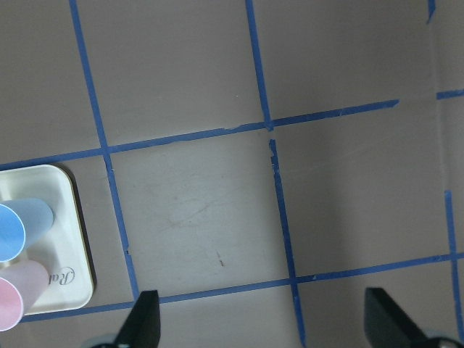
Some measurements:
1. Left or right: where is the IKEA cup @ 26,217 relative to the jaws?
left
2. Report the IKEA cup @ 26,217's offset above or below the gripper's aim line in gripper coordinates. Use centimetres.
down by 2.7
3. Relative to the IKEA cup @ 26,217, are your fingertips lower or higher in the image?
lower
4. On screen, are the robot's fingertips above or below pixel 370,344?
above
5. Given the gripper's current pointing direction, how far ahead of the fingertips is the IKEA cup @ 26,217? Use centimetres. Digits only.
27.6
